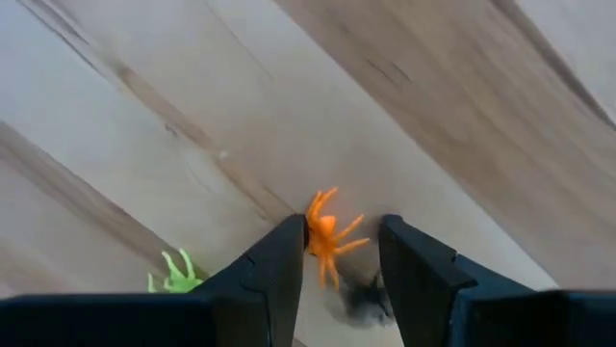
If the camera pans steadily, which direction, left or right, keeps the green spider near (178, 283) in view the longest?
(A) right (B) left
Answer: B
If you number the objects in this photo along a horizontal line so that the green spider near (178, 283) gets a larger number than the orange spider near (323, 247), do you start counting from the right or left?
(A) left (B) right
Answer: B
